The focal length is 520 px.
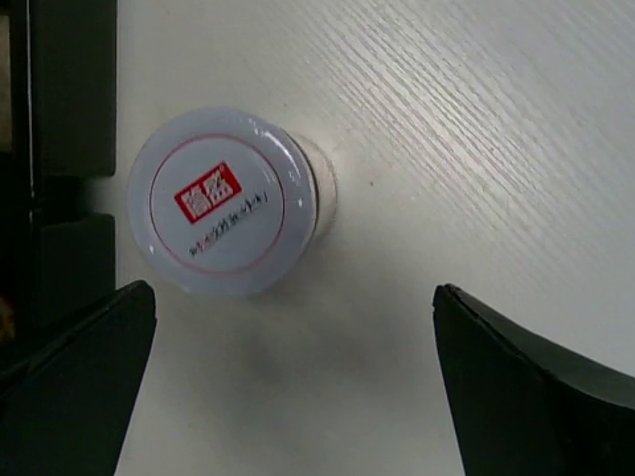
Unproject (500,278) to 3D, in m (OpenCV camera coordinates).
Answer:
(0.088, 0.019, 0.249)

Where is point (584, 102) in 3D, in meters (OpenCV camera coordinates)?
(0.122, -0.062, 0.236)

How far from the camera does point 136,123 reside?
0.858 ft

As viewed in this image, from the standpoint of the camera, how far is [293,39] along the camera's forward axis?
9.76 inches

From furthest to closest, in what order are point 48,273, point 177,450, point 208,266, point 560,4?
point 177,450 → point 560,4 → point 48,273 → point 208,266

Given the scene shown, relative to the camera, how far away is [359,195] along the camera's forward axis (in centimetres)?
25.3

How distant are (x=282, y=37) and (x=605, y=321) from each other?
0.21 metres

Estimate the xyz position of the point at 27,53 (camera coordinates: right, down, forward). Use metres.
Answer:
(-0.107, -0.068, 0.187)

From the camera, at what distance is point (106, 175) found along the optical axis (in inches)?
10.19

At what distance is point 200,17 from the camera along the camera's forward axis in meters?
0.25

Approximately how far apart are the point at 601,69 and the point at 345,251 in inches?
5.66

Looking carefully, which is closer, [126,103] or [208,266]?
[208,266]

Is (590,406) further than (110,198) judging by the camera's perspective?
No

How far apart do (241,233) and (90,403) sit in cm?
7.1

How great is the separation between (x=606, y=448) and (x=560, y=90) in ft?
0.70

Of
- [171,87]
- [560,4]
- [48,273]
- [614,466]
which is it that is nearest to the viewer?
[614,466]

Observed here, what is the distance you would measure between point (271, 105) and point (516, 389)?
0.20m

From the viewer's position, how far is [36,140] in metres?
0.19

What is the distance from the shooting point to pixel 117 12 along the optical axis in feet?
0.84

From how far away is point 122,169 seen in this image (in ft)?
0.87

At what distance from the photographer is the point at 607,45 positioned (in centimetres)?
23.2

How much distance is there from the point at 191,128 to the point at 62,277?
102 millimetres

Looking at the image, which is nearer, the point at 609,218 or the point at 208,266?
the point at 208,266
